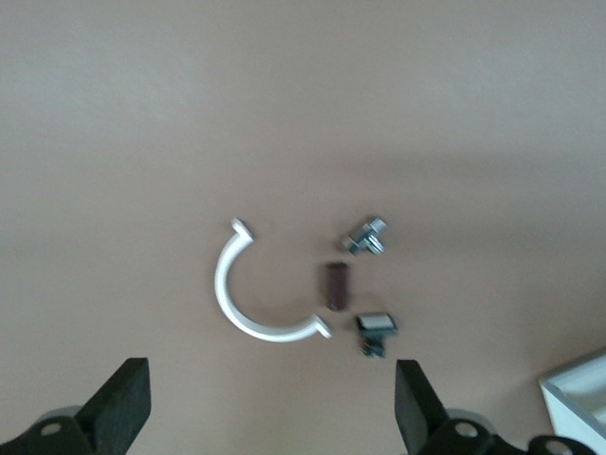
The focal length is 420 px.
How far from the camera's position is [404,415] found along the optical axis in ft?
0.46

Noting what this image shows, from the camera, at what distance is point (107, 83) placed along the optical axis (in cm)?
48.3

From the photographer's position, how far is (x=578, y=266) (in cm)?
60.9

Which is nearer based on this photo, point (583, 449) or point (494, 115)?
point (583, 449)

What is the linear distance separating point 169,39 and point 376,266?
0.39 meters

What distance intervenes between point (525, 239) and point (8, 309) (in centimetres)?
70.8

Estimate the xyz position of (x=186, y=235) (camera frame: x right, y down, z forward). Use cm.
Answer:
(-15.1, 1.0, 53.8)

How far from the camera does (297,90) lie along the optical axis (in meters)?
0.51

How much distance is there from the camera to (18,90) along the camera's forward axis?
475mm

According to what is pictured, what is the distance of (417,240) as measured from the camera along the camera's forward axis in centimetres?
57.3

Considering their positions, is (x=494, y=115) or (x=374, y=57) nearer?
(x=374, y=57)

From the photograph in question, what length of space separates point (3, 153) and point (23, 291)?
178 mm

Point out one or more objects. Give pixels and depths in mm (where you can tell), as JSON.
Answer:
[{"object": "white half ring", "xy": [234, 314]}, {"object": "small brown block", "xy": [335, 281], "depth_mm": 554}, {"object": "silver fitting", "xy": [366, 237], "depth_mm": 545}]

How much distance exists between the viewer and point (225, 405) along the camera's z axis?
60.8cm

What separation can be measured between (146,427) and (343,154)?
481mm

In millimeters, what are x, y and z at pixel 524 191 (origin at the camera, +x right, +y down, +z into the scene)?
(303, -49, 570)

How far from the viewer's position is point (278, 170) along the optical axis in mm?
529

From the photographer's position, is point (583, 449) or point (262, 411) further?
point (262, 411)
